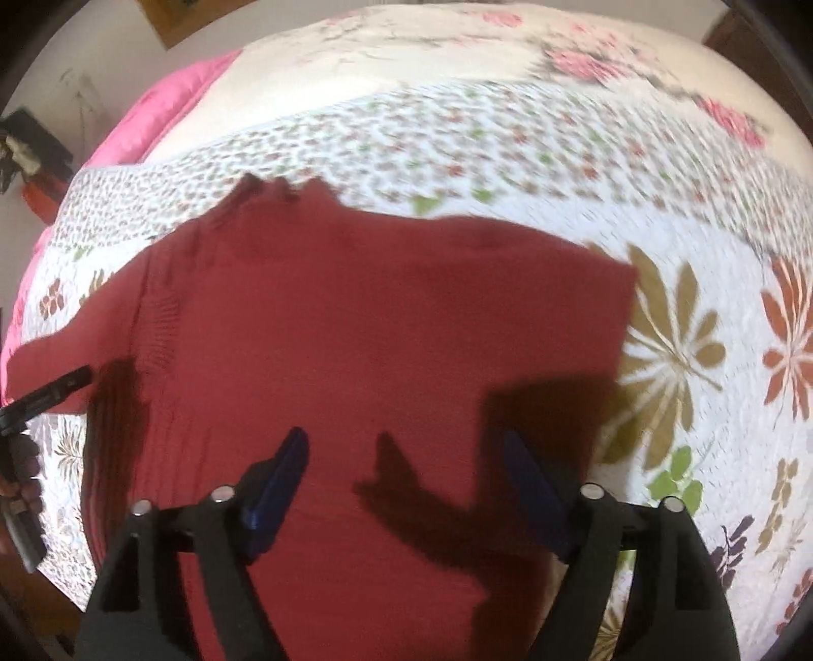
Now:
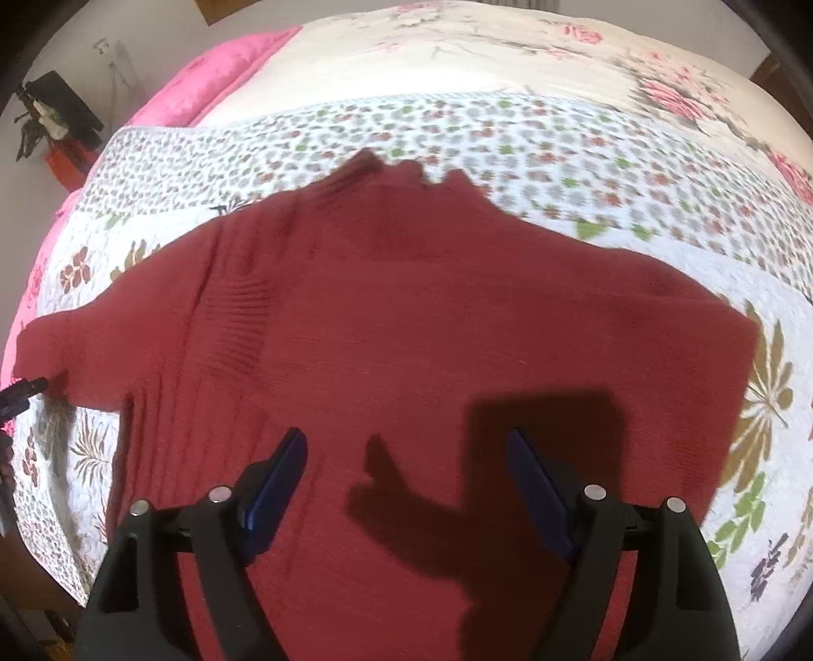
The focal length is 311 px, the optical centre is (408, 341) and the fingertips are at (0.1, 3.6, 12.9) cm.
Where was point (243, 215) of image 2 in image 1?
[164, 242]
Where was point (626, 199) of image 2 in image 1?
[472, 167]
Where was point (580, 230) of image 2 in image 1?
[417, 207]
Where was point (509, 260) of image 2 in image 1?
[344, 247]
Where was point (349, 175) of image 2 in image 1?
[235, 199]
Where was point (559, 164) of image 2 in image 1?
[407, 150]
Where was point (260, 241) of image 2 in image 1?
[175, 262]
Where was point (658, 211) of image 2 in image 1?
[508, 170]
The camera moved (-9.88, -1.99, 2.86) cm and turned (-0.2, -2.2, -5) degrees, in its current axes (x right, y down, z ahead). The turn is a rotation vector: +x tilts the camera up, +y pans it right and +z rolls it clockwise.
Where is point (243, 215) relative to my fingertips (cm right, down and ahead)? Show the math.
Same point in image 1: (164, 242)
Lens distortion: too large to triangulate
Depth by eye ≈ 22.5 cm
Right of the camera ≈ -14.3 cm
Down from the camera ≈ -10.8 cm
Offset = (right, down, depth) - fingertips = (-14.3, -10.8, 22.5) - (0.1, 3.6, 12.9) = (-14.4, -14.4, 9.6) cm
Would the fingertips close on that exact spot? no
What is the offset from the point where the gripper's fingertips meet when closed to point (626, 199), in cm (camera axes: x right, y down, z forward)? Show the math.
Same point in image 1: (472, 167)
Lens distortion: too large to triangulate
Depth by eye ≈ 17.5 cm
Right of the camera ≈ 16.6 cm
Down from the camera ≈ -10.8 cm
Offset = (right, down, depth) - fingertips = (16.6, -10.8, 17.5) - (0.1, 3.6, 12.9) = (16.5, -14.4, 4.6) cm
Would the fingertips close on that exact spot? no
